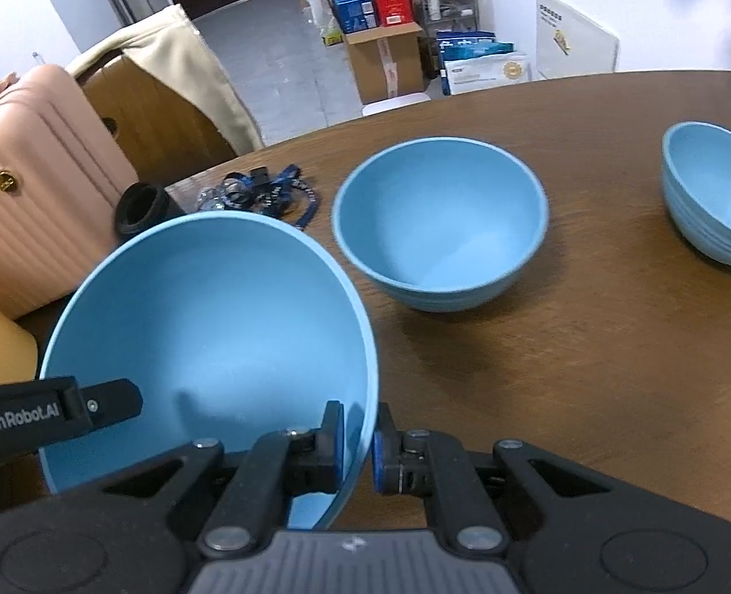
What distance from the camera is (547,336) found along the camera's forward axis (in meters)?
0.29

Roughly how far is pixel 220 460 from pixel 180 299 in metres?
0.11

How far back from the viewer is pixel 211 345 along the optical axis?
190 millimetres

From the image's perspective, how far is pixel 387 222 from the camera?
0.34m

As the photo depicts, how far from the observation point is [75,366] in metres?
0.15

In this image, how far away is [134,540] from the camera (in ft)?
0.16

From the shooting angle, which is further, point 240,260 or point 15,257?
point 15,257

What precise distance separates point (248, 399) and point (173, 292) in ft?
0.20

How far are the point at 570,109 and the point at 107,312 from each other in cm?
50.2

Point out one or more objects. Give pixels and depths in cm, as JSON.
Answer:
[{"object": "large blue bowl", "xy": [217, 322], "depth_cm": 18.7}]

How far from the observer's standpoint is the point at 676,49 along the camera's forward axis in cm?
62.5

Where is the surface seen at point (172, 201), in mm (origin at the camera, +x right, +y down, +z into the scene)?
(-200, -100, 407)

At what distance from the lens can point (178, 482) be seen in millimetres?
68

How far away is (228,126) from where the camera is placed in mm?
584

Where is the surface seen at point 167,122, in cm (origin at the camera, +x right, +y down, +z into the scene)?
(-28.8, -25.8, 54.3)

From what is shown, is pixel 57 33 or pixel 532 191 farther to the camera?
pixel 57 33

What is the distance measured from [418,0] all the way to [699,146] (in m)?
1.66

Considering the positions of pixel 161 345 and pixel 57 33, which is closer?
pixel 161 345
